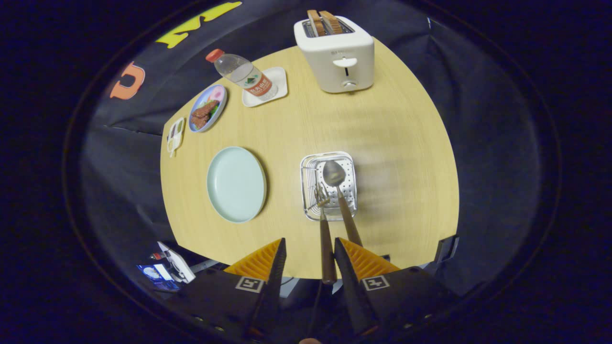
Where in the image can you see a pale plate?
(236, 184)
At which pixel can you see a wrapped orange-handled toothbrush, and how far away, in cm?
This image doesn't seem to have a wrapped orange-handled toothbrush in it.
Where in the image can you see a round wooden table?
(382, 143)
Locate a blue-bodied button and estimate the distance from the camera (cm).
I can't see the blue-bodied button here.
